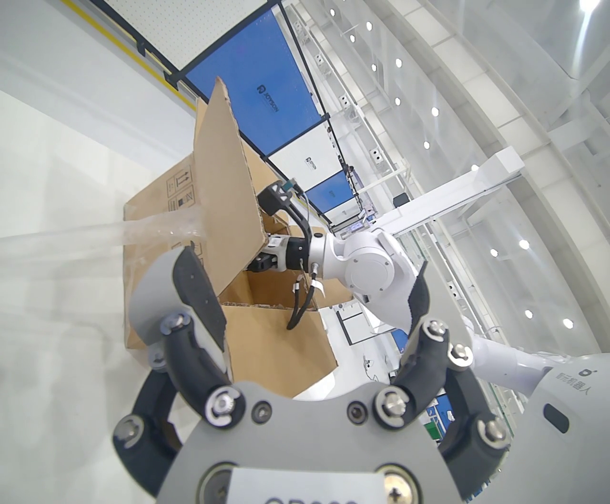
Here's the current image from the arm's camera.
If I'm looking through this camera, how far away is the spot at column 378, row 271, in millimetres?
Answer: 327 millimetres
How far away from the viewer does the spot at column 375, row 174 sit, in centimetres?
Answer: 635.9 centimetres
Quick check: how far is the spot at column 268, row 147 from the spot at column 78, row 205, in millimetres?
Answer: 3106 millimetres
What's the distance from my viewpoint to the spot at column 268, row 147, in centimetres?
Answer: 308.3 centimetres
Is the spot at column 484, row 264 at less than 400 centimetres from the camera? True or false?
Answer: false
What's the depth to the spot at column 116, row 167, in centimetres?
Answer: 38.4 centimetres
